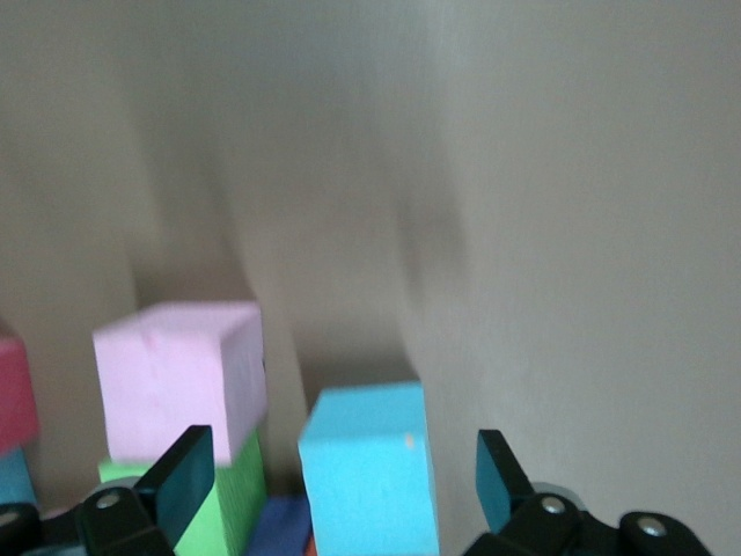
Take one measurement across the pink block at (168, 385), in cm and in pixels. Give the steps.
True span ≈ 7.9 cm
Opposite edges: (102, 390), (264, 379)
Span in the image = √((264 - 102)² + (390 - 379)²) = 162 px
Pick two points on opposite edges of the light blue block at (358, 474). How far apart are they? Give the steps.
True span ≈ 5.7 cm
Opposite edges: (305, 479), (431, 468)
Span in the image = √((431 - 305)² + (479 - 468)²) = 126 px
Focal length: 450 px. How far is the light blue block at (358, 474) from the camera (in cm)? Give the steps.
Distance = focal length · true span / span in the image = 450 · 5.7 / 126 = 20.4 cm
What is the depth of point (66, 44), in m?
0.237
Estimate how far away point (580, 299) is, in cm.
23.8
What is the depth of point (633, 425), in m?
0.248
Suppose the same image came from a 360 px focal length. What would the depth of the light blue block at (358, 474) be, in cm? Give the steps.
Distance = focal length · true span / span in the image = 360 · 5.7 / 126 = 16.3 cm
